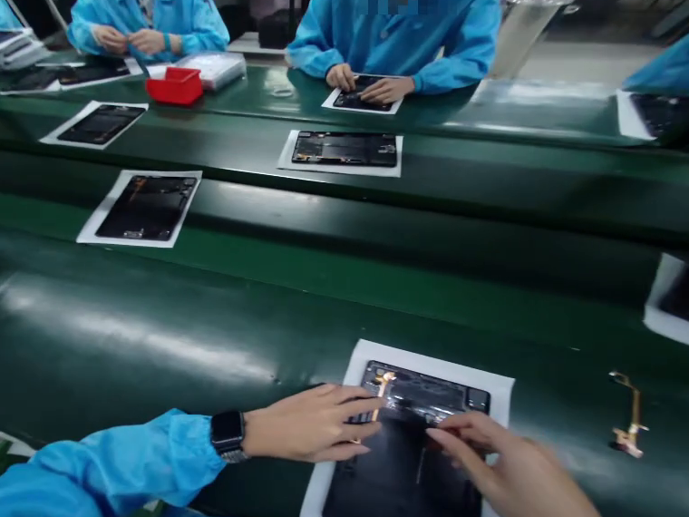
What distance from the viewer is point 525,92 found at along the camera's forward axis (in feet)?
3.156

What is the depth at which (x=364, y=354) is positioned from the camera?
40.0 cm

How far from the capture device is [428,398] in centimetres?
38.4

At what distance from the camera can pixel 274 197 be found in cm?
59.2

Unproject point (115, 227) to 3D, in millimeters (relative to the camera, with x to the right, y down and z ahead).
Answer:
(-448, -91, 476)

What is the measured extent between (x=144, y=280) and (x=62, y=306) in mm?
148

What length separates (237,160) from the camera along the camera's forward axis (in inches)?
25.77

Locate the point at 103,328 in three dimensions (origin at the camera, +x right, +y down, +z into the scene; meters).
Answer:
(-0.375, 0.142, 0.347)

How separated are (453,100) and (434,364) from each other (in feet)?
2.981

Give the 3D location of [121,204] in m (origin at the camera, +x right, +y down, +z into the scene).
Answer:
(-0.461, -0.159, 0.515)

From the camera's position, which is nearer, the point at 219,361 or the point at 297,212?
the point at 219,361

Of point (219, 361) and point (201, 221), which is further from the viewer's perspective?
point (201, 221)

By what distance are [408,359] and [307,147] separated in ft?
2.082

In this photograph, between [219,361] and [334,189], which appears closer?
[219,361]

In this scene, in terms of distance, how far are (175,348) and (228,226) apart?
0.310 m

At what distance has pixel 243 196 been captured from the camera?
581mm

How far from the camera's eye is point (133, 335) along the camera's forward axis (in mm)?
349

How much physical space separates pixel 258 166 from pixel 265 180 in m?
0.060

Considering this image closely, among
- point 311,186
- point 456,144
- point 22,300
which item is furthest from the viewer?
point 456,144

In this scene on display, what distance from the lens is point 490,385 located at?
1.334ft

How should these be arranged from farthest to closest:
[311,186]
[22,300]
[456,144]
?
[456,144] > [311,186] > [22,300]

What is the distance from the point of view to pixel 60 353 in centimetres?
30.7

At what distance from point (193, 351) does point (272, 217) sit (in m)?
0.358
